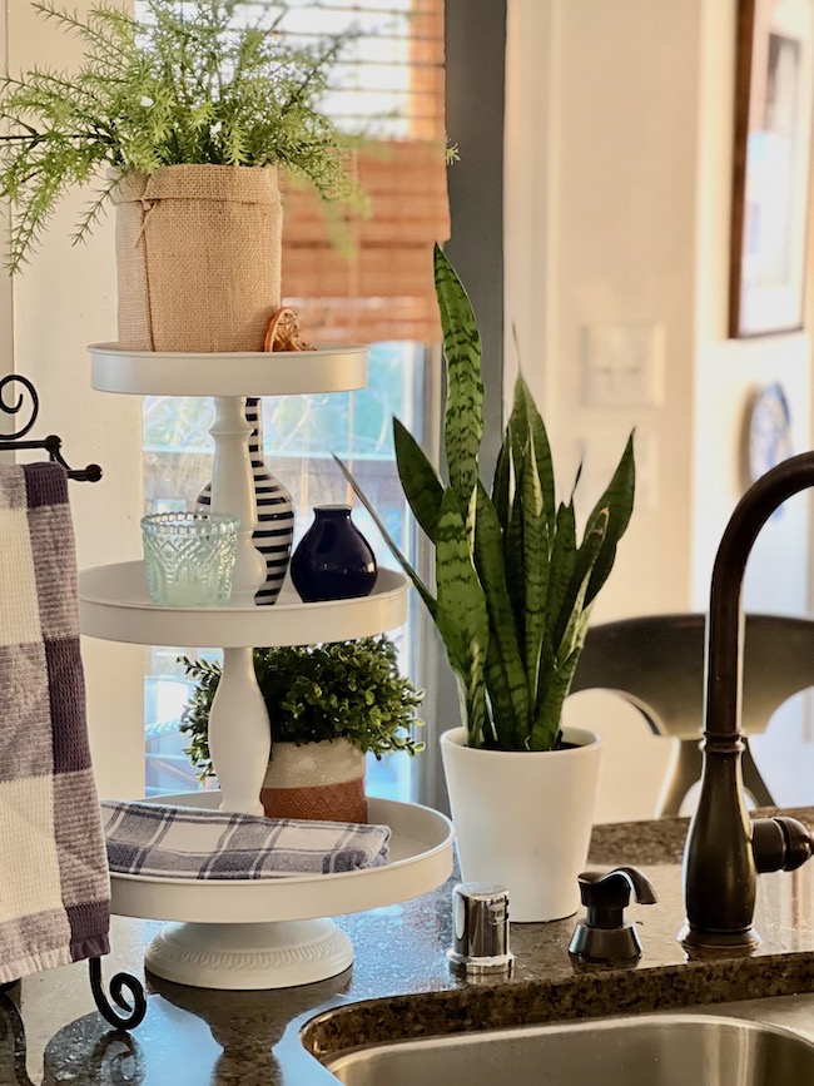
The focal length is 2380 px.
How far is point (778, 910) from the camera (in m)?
2.316
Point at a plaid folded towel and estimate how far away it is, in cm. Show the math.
Location: (233, 844)
Edge pixels: (105, 834), (386, 849)
Size in pixels = √((386 − 105)² + (849 − 834)²) = 281 px
Actual size ≈ 23.8 cm
Distance = focal length × actual size / size in pixels = 2380 × 23.8 / 281 = 201.6 cm
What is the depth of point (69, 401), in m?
2.284
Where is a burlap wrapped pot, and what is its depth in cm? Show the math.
Location: (198, 258)
Edge pixels: (180, 348), (216, 165)
Size in pixels = √((216 − 180)² + (348 − 165)²) = 187 px
Actual size ≈ 15.7 cm
Distance = focal length × actual size / size in pixels = 2380 × 15.7 / 187 = 199.8 cm
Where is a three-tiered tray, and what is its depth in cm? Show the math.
Location: (239, 715)
Edge pixels: (219, 355), (284, 986)
Size in pixels = √((284 − 219)² + (986 − 355)²) = 634 px
Actual size ≈ 53.6 cm
Distance = focal length × actual size / size in pixels = 2380 × 53.6 / 634 = 201.2 cm
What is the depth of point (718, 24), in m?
2.821
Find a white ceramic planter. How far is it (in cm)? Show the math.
Location: (524, 818)
Edge pixels: (506, 750), (551, 918)
Size in pixels = √((551 − 506)² + (918 − 750)²) = 174 px
Actual size ≈ 16.2 cm
Distance = focal length × actual size / size in pixels = 2380 × 16.2 / 174 = 221.6 cm
